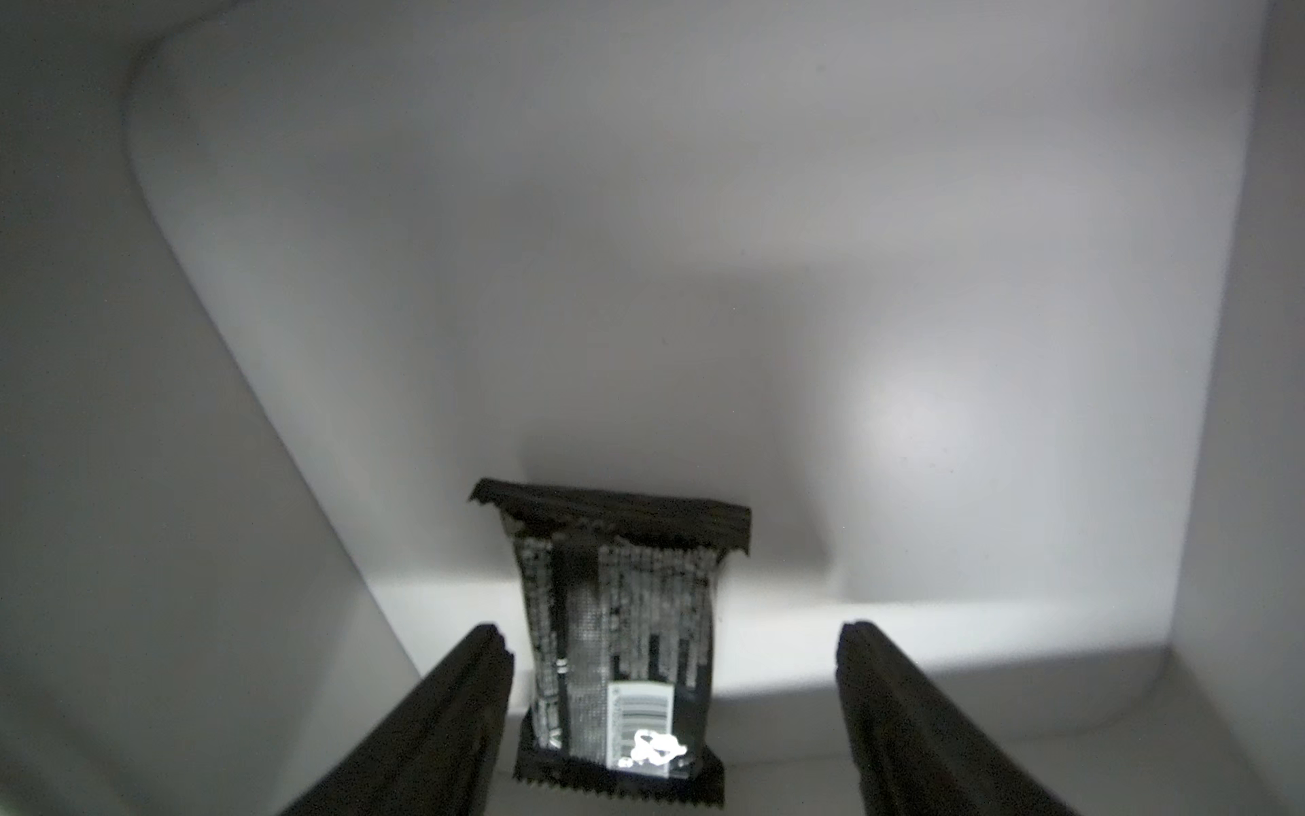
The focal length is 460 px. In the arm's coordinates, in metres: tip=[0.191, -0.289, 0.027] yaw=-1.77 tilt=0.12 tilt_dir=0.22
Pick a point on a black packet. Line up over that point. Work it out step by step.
Black packet: pixel (618, 556)
Where the gripper would land: (660, 632)
Error right in the image ≈ -0.009 m
Error up in the image ≈ 0.020 m
Image right, in the arm's axes = (cos(yaw), sin(yaw)) = (cos(-1.77), sin(-1.77)) = (-0.198, -0.980)
Image up, in the arm's axes = (-sin(yaw), cos(yaw)) = (0.980, -0.198)
Move = error right * image right + error up * image up = -0.009 * (-0.198, -0.980) + 0.020 * (0.980, -0.198) = (0.021, 0.005) m
Target = tip + move = (0.191, -0.289) + (0.021, 0.005) = (0.212, -0.284) m
Distance to move = sqrt(0.021^2 + 0.005^2) = 0.022 m
Lined up before the move (within 0.02 m)? 0.022 >= 0.02, so no
